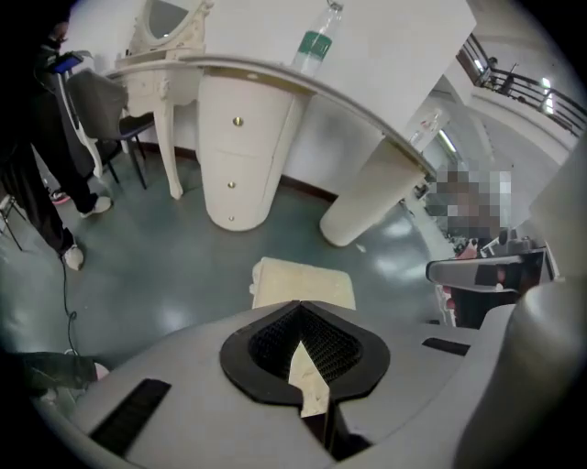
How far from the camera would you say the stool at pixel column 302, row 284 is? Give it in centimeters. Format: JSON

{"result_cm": 32.3}

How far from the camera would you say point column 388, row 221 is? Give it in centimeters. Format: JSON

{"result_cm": 152.5}

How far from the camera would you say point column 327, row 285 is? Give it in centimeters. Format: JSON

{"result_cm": 34.5}

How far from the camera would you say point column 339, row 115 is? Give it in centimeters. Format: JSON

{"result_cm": 68.6}

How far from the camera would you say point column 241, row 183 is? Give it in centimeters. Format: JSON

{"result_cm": 49.1}

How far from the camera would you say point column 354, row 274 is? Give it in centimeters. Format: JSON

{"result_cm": 87.5}

